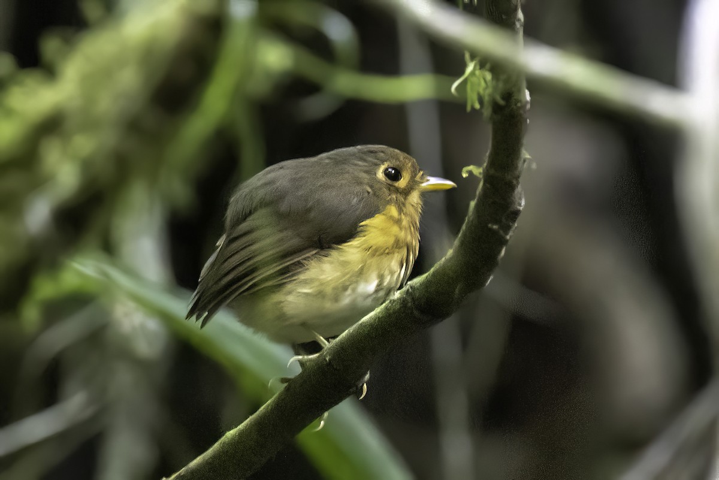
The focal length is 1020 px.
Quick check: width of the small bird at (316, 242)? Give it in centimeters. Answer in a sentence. In reality, the small bird at (316, 242) is 5.3 cm wide.
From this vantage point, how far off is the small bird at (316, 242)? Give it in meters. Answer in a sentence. The small bird at (316, 242) is at a depth of 0.307 m.
